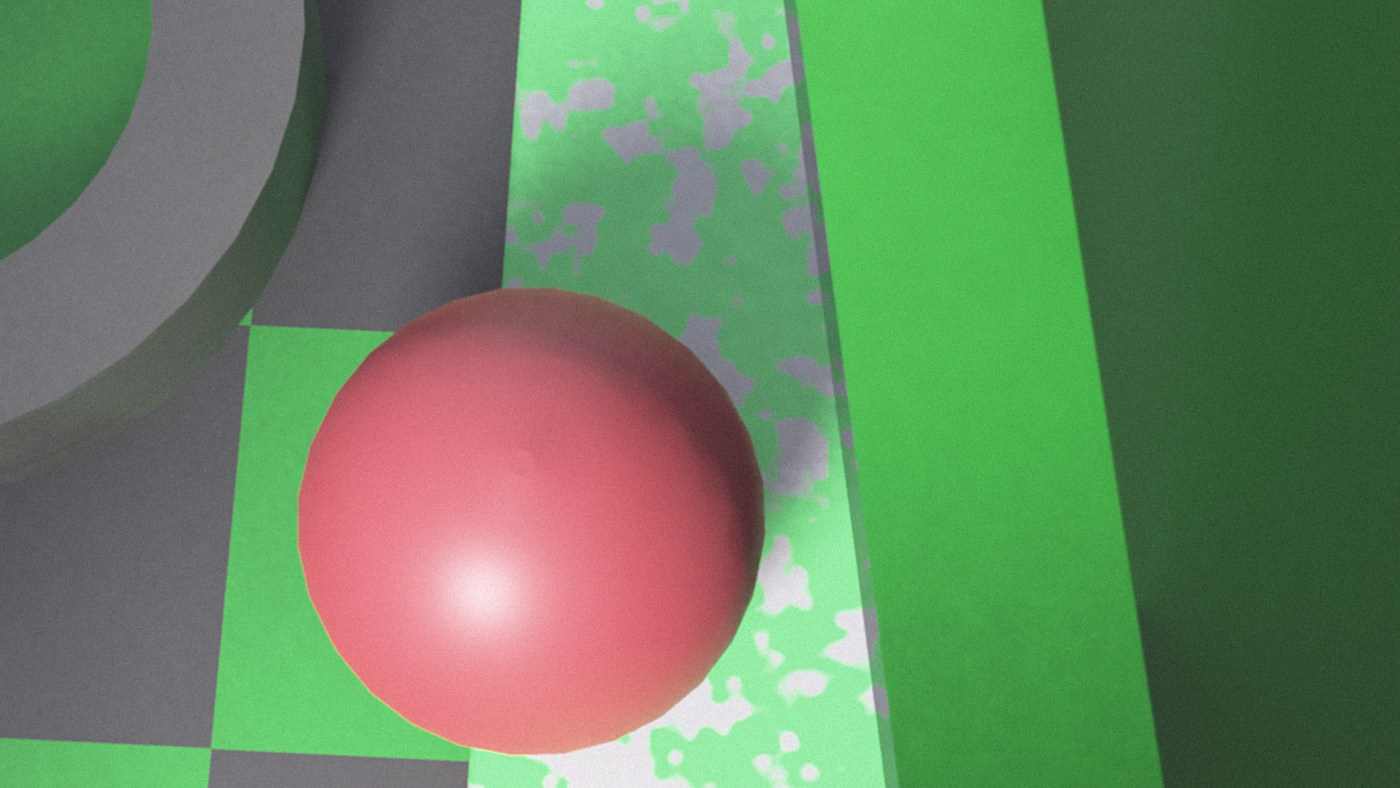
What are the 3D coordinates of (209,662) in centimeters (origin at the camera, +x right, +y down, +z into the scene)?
(-6.4, 3.5, 37.7)

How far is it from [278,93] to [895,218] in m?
0.81

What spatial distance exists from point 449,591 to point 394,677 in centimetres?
1.6

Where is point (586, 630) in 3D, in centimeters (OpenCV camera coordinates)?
(-1.3, 2.7, 32.9)

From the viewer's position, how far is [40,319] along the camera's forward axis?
0.36 m

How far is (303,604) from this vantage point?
379 mm

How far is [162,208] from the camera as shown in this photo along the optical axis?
0.37m

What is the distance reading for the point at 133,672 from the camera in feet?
1.24

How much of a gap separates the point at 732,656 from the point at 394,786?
1.84 inches

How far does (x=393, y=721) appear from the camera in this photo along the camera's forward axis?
37.5 centimetres

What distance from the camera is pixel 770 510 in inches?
15.12

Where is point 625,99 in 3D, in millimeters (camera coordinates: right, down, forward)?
(-10, -41, 399)

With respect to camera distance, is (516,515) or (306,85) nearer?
(516,515)

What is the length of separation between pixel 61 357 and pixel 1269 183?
0.55 m

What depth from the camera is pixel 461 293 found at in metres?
0.39

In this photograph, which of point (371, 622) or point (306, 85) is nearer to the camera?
point (371, 622)

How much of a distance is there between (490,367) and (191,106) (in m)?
0.07

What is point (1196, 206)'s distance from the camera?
3.111ft

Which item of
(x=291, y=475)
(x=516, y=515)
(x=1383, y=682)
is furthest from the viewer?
(x=1383, y=682)

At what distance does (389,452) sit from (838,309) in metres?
0.84

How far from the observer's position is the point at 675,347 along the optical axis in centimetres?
34.6

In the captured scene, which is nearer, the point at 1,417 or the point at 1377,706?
the point at 1,417

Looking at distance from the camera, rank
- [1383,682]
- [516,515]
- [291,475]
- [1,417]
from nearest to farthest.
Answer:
[516,515]
[1,417]
[291,475]
[1383,682]
